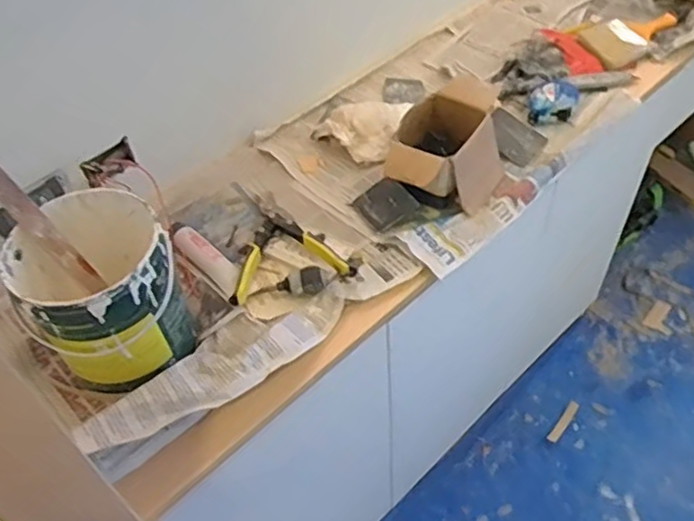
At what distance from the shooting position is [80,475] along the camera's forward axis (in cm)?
61.9

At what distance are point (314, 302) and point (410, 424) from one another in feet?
2.219

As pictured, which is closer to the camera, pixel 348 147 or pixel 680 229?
pixel 348 147

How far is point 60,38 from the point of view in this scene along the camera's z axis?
69.5 cm

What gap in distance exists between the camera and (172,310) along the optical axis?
0.770m

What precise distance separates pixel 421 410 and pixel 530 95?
717 millimetres

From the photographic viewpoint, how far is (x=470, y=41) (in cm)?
133.8

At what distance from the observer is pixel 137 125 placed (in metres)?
0.960

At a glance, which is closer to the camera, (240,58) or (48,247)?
(48,247)

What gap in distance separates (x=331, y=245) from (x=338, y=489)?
46.3 cm

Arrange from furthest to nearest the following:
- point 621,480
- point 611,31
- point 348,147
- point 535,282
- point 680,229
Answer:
point 680,229 > point 621,480 > point 535,282 > point 611,31 > point 348,147

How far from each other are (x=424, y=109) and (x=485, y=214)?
18.8cm

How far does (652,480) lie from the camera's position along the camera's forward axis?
5.325ft

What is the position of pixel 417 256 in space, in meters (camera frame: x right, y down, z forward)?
(0.099, -0.006, 0.926)

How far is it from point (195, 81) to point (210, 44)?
6.2 cm

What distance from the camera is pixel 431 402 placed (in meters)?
1.474

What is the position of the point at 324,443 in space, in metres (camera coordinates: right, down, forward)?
(-0.036, 0.291, 1.043)

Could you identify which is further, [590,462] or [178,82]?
[590,462]

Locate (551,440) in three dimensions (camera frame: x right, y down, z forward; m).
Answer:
(0.525, 0.462, 1.684)

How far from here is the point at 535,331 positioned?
5.239ft

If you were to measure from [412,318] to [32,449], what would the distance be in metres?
0.860

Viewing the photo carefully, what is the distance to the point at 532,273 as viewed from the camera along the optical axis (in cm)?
142.5

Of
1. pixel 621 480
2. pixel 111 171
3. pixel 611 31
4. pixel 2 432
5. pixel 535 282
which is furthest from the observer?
pixel 621 480
